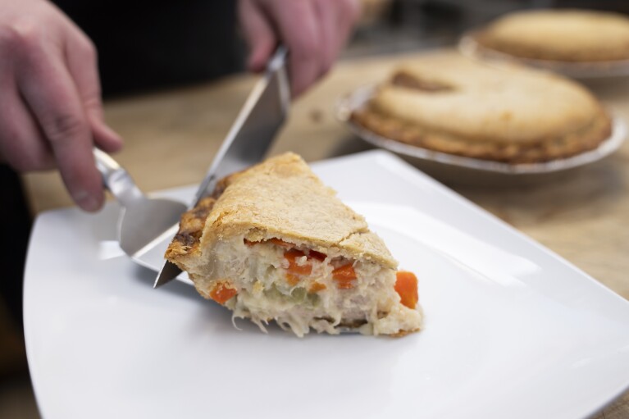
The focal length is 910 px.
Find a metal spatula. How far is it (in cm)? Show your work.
Pixel: (137, 210)
Edges: (97, 148), (155, 268)
Size in pixels = √((155 - 97)² + (268 - 148)²) = 133 px
Physical size ≈ 8.1 cm
Depth = focal length · physical size / size in pixels = 910 · 8.1 / 133 = 55.4 cm
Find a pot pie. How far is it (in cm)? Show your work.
Pixel: (484, 111)
Edges: (356, 111), (609, 123)
Size in pixels = √((609 - 356)² + (123 - 111)²) = 253 px
Physical size ≈ 19.6 cm
Depth = focal length · physical size / size in pixels = 910 · 19.6 / 253 = 70.5 cm
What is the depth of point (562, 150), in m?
0.671
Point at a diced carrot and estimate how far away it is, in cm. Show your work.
Pixel: (407, 289)
Edges: (403, 270), (412, 307)
Size in pixels = √((412 - 403)² + (307 - 270)²) = 38 px
Physical size ≈ 2.1 cm
Depth = focal length · physical size / size in pixels = 910 · 2.1 / 38 = 50.3 cm
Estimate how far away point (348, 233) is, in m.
0.501
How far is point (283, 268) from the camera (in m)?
0.503
